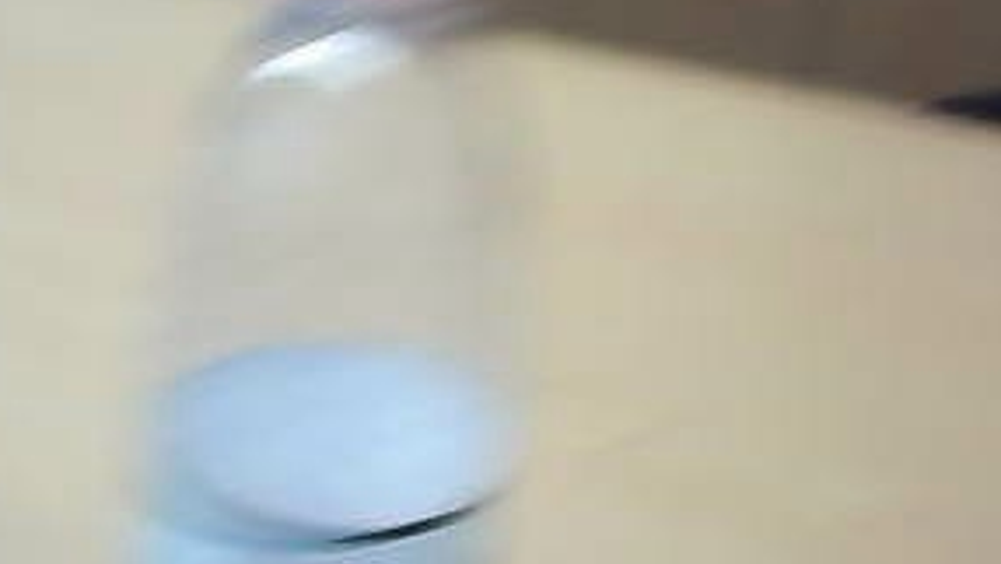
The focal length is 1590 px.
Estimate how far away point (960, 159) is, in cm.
74.7
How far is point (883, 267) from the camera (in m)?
0.636
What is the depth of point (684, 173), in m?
0.711
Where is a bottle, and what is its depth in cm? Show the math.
Position in the image: (330, 429)
Endpoints: (157, 404), (507, 452)
Apparent size = sqrt((507 - 157)^2 + (452 - 404)^2) = 353 px
Real size ≈ 5.8 cm
Depth = focal length * real size / apparent size = 1590 * 5.8 / 353 = 26.1 cm
